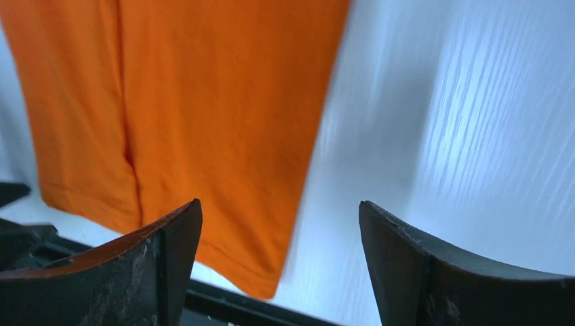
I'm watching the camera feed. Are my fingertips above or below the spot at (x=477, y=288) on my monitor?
above
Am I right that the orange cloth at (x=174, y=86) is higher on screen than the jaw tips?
yes
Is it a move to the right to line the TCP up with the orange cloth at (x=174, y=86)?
no
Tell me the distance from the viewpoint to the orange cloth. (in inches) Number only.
7.2
